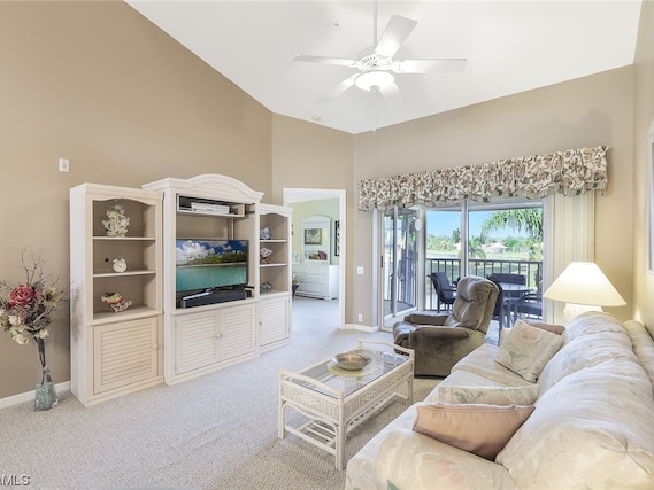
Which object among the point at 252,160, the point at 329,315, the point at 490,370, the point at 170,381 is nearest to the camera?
the point at 490,370

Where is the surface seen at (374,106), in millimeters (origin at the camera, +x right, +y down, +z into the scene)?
(619, -1837, 4416)

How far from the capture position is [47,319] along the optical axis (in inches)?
105

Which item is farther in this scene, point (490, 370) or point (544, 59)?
point (544, 59)

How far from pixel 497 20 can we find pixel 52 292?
4375 mm

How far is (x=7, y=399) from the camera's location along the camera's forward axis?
2.69 metres

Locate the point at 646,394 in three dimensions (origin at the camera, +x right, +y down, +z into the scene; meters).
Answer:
(1.10, 0.51, 1.17)

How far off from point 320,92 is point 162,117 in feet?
6.26

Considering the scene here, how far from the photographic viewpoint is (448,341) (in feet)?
10.5

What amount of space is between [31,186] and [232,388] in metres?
2.49

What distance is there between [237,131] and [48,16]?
207 cm

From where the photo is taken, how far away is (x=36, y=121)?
9.21 ft

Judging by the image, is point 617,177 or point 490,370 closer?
point 490,370

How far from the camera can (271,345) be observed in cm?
426

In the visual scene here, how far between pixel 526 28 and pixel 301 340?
424 centimetres

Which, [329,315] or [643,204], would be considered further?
[329,315]

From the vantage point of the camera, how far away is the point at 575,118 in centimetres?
356

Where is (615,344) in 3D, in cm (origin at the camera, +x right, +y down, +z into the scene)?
(145, 51, 171)

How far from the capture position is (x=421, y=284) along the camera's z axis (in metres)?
4.89

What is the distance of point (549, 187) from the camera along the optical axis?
352 cm

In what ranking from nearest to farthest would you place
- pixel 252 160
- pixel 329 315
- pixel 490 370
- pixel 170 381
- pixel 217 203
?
pixel 490 370 < pixel 170 381 < pixel 217 203 < pixel 252 160 < pixel 329 315

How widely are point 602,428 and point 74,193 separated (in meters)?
3.72

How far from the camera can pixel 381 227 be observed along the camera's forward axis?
5107 millimetres
